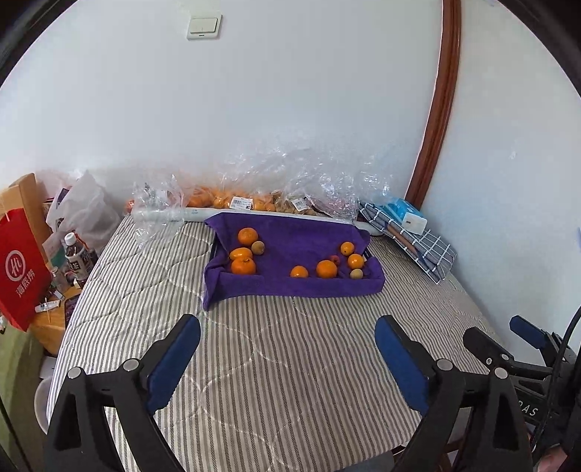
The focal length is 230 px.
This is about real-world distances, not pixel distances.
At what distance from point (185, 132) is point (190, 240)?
315 mm

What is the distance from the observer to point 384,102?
0.605 metres

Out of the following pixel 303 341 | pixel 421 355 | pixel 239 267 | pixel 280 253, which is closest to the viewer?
pixel 421 355

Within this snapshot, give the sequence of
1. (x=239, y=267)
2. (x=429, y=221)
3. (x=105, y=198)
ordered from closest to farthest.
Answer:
(x=239, y=267) → (x=105, y=198) → (x=429, y=221)

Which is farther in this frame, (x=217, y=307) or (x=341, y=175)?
(x=341, y=175)

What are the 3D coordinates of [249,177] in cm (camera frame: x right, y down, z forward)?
(-11.4, -16.4, 61.4)

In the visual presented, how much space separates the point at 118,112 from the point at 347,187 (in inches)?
27.26

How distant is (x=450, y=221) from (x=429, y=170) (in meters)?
0.211

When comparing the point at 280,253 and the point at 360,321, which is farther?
the point at 280,253

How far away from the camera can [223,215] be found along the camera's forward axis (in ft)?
1.648

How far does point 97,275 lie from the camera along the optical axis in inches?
12.61

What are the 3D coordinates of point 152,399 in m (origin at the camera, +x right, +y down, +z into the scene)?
(-0.047, 0.054, 0.052)

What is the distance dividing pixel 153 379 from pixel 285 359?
255mm

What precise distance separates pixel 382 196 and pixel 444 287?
0.288 m

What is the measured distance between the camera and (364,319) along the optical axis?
1.202 ft

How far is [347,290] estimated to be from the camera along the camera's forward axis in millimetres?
397

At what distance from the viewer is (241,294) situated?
36.3 cm

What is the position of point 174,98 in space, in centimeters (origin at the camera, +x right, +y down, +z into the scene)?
(-30.8, -37.9, 48.0)

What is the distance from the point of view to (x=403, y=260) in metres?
0.546

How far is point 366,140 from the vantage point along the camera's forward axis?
669mm

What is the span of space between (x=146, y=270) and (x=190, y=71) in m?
0.512

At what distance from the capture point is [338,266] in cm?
46.6

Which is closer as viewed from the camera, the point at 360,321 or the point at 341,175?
the point at 360,321
